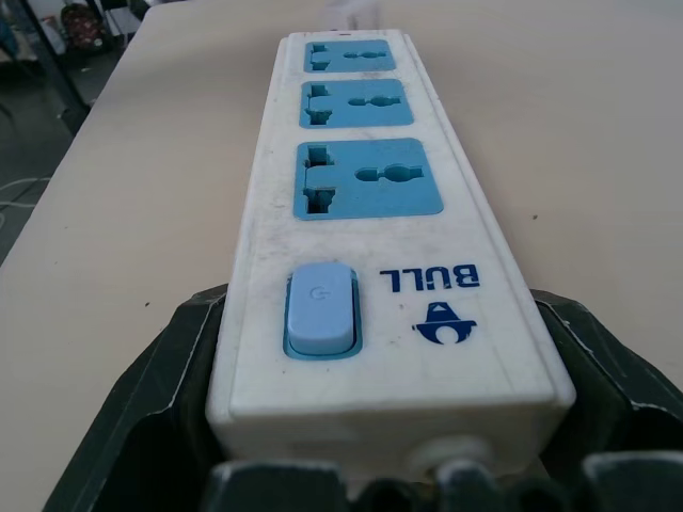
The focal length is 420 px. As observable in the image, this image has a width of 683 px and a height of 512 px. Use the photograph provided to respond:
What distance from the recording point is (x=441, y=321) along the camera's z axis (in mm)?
68

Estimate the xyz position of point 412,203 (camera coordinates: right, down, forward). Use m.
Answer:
(0.016, -0.011, 0.090)

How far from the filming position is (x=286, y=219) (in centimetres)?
8.9

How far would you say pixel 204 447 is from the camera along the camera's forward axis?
0.060 meters

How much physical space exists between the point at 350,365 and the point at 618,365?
0.130 ft

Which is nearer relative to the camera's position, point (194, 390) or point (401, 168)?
point (194, 390)

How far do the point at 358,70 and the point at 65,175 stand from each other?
15.5 cm

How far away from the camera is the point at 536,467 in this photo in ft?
0.226

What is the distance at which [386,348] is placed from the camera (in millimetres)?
66

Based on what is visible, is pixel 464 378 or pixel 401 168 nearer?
pixel 464 378

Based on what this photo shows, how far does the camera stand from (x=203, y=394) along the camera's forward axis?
0.063 meters

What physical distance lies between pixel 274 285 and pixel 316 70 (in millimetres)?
105

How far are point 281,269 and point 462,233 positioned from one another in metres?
0.036

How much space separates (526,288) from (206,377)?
2.17 inches

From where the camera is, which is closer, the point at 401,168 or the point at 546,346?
the point at 546,346

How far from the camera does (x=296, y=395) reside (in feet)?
0.200

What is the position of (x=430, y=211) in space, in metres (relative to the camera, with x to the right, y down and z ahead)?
(0.020, -0.009, 0.088)

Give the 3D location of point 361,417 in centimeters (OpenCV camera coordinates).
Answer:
(0.4, 2.3, 6.1)

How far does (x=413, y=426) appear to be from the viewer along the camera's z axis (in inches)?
2.44

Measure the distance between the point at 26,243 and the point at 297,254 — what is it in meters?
0.145

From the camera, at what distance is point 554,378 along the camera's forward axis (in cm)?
6.2
